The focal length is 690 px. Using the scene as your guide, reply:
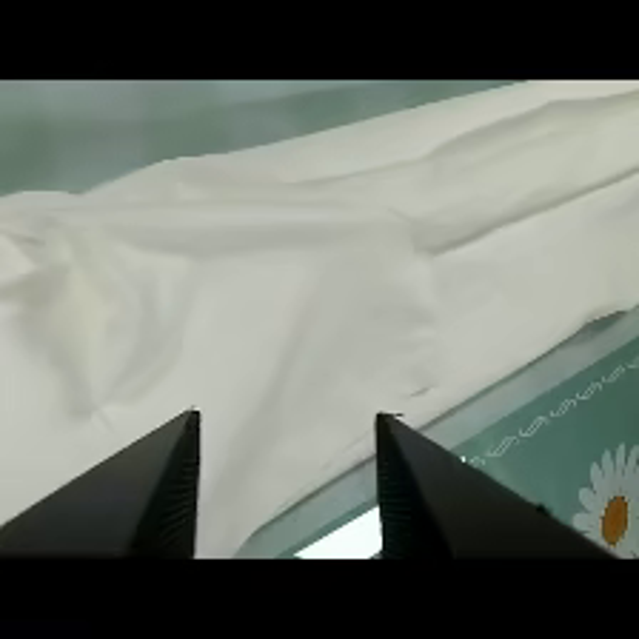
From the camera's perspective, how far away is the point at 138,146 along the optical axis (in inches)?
11.16

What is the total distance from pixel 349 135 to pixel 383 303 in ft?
0.295

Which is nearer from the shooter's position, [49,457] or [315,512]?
[49,457]

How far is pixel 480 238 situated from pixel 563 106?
124 millimetres

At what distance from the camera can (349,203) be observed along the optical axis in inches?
13.84

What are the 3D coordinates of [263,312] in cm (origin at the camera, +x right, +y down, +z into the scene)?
(-1.6, -0.9, 32.5)

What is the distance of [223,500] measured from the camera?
12.48 inches

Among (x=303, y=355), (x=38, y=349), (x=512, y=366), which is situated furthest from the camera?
(x=512, y=366)

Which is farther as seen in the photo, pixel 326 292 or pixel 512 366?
pixel 512 366

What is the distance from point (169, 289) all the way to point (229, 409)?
0.206 ft

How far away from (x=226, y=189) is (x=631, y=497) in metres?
0.427

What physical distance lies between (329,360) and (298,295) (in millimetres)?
39

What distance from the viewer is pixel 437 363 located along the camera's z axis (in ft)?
1.306

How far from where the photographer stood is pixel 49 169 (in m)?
0.263

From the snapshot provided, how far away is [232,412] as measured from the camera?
31.7 cm

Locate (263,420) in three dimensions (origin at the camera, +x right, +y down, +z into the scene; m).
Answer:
(-0.016, 0.043, 0.328)

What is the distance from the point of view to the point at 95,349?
0.277 metres

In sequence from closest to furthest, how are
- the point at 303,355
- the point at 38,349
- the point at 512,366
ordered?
the point at 38,349, the point at 303,355, the point at 512,366

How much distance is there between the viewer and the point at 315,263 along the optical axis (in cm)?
34.1

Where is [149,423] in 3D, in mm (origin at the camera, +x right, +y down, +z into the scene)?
(-63, 40, 293)

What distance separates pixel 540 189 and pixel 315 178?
0.615 feet

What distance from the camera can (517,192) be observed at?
17.09 inches

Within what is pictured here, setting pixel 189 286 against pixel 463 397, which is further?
pixel 463 397
